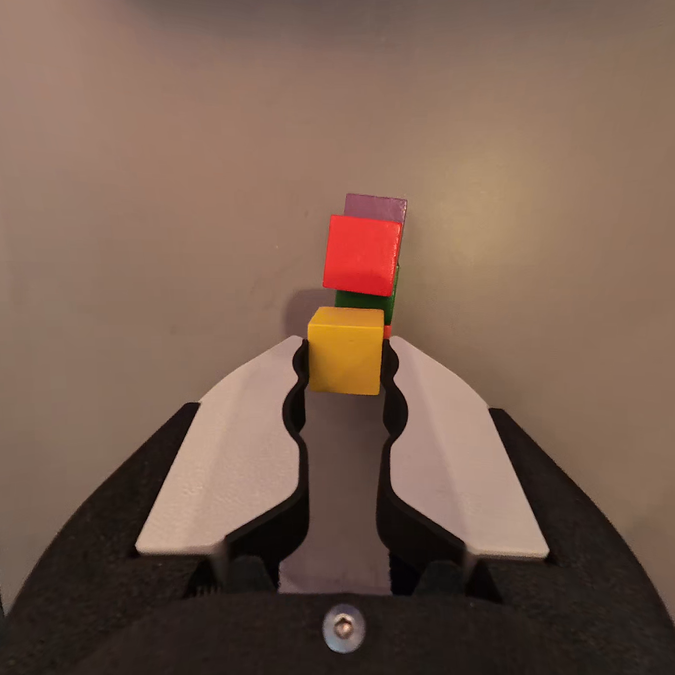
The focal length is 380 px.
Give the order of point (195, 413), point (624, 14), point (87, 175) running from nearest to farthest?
1. point (195, 413)
2. point (624, 14)
3. point (87, 175)

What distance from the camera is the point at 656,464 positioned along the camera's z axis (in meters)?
0.17

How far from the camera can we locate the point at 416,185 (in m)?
0.17

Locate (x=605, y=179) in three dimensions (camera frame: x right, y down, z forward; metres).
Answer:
(0.114, -0.066, 0.161)

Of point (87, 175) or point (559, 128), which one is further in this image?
point (87, 175)

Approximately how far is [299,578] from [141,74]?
0.918ft

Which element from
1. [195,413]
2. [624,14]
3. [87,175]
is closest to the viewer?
[195,413]

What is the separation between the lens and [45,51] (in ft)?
0.64

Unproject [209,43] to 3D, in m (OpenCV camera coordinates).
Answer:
(-0.056, -0.130, 0.180)

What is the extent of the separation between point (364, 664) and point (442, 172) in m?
0.18

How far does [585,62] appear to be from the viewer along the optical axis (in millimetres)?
156

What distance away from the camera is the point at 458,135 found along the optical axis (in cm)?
16.9

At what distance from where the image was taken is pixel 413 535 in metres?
0.07

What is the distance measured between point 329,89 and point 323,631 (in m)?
0.20

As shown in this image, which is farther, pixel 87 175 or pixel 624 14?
pixel 87 175

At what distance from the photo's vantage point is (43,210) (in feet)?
0.68

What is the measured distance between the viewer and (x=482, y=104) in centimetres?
16.5

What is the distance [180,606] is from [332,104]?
18.9 centimetres

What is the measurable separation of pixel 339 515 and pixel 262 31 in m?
0.24

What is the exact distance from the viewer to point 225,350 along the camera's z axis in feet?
0.67

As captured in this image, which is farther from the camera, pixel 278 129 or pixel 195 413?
pixel 278 129

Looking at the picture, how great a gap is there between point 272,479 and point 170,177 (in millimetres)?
174

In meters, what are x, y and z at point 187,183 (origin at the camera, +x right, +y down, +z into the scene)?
(-0.073, -0.074, 0.193)
